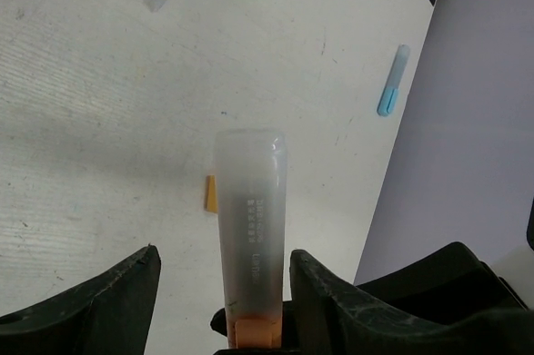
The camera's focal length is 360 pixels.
What lateral offset do the fingertips have to make up to be aligned with the translucent barrel at (250, 212)? A rough figure will do.
Answer:
10 mm to the right
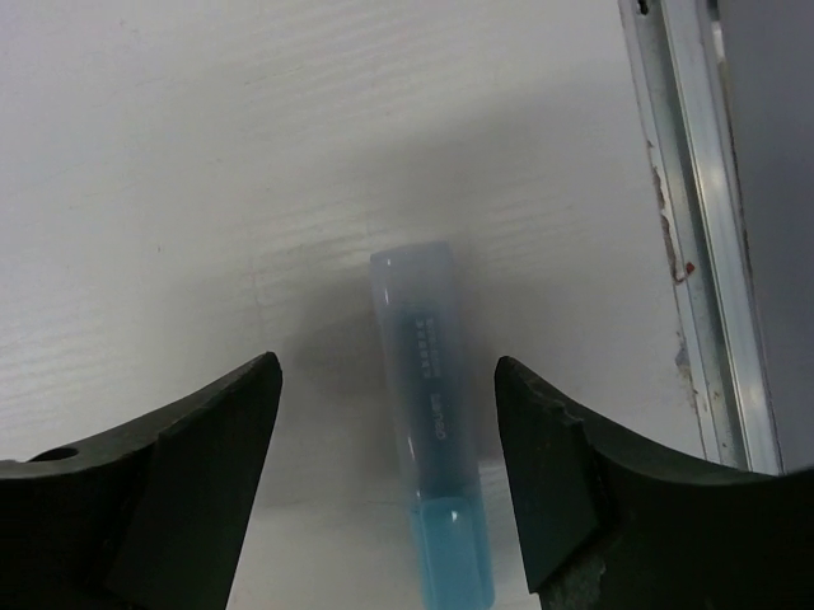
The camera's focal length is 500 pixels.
What lateral offset do the fingertips have to make up to be aligned with the cap at (454, 559)? A rough figure will do.
Answer:
21 mm to the right
